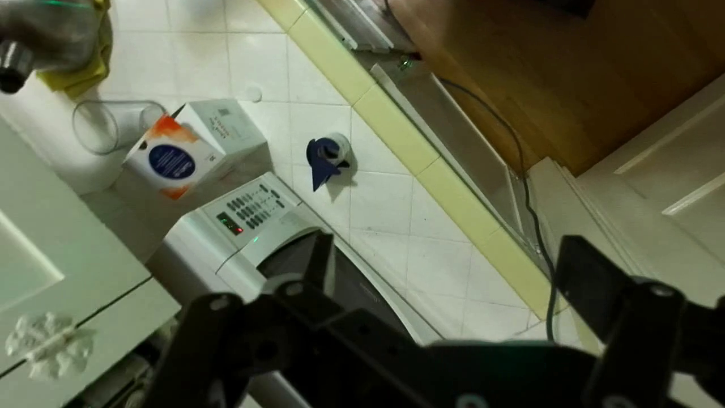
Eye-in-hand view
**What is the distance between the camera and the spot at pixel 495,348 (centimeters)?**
9.6 cm

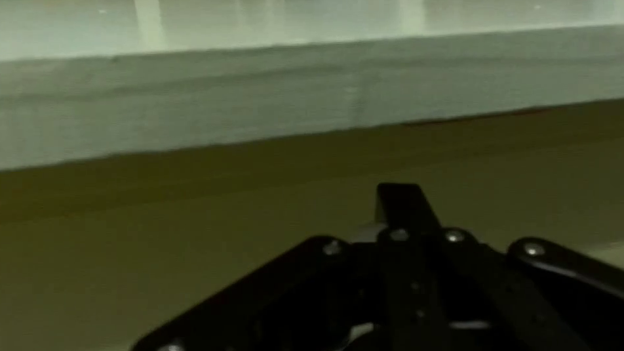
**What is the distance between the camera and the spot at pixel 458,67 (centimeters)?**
11.8 cm

